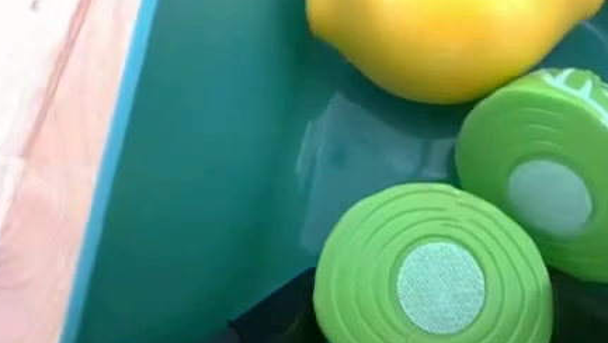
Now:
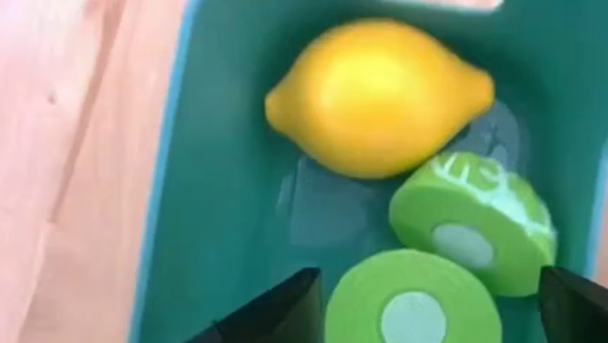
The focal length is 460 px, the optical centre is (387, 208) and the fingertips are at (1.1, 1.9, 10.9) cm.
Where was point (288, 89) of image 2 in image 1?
out of view
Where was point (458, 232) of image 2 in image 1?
[550, 174]
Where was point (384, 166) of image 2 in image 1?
[455, 85]
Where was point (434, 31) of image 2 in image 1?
out of view
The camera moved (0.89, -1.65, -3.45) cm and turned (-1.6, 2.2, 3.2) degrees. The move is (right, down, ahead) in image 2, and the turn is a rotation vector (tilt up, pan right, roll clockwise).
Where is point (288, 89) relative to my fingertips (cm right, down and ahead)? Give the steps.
Match in image 1: out of view, so can't triangulate
Depth by eye ≈ 11.8 cm
Right of the camera = (x - centre x) · depth / focal length = (288 - 387) · 11.8 / 460 = -2.5 cm
Down from the camera = (y - centre y) · depth / focal length = (89 - 208) · 11.8 / 460 = -3.1 cm
From the fingertips = (right, down, depth) - fingertips = (-2.5, -3.1, 11.8) - (1.1, 1.9, 10.9) = (-3.6, -5.0, 0.9) cm
Between the fingers? no
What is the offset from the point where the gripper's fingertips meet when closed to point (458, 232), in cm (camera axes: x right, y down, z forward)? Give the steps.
Match in image 1: (550, 174)
Lens distortion: small
Without the rotation = (550, 174) rotated by (1.6, -2.2, -3.2) degrees = (528, 153)
Disparity in y = 153 - 232 = -79 px
Pixels from centre = 153 - 208 = -55 px
Depth = (focal length · move down - pixels from centre · move ahead) / disparity = (460 · (-1.65) - (-55) · (-3.45)) / (-79) = (-759 - 189.75) / (-79) = -948.75 / (-79) = 12.0 cm
Right of the camera = (x - centre x) · depth / focal length = (458 - 387) · 12.0 / 460 = 1.9 cm
Down from the camera = (y - centre y) · depth / focal length = (232 - 208) · 12.0 / 460 = 0.6 cm
From the fingertips = (right, down, depth) - fingertips = (1.9, 0.6, 12.0) - (1.1, 1.9, 10.9) = (0.8, -1.3, 1.1) cm
Between the fingers? maybe
